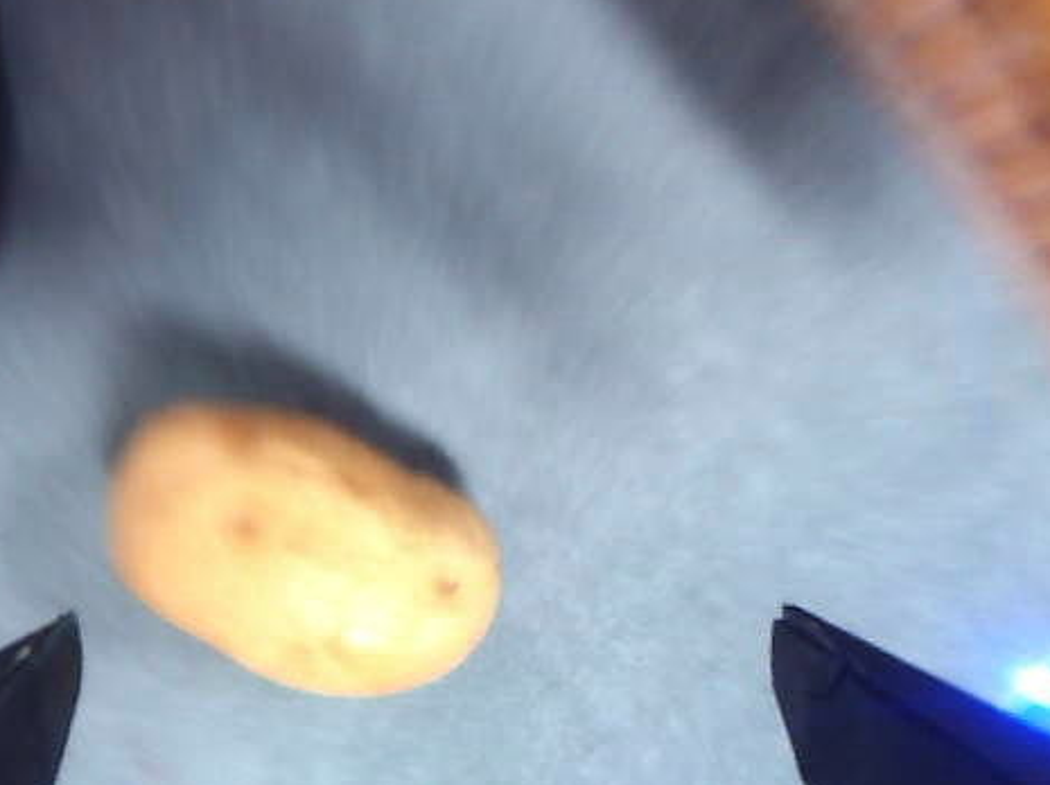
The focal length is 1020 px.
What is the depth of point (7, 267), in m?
0.270
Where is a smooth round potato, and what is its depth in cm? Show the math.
Position in the image: (303, 551)
Edges: (122, 453), (473, 649)
Size in pixels = √((473 - 122)² + (649 - 453)²) = 402 px
Physical size ≈ 9.3 cm
Depth = focal length × physical size / size in pixels = 1020 × 9.3 / 402 = 23.6 cm
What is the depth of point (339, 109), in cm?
27.0
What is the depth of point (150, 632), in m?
0.272
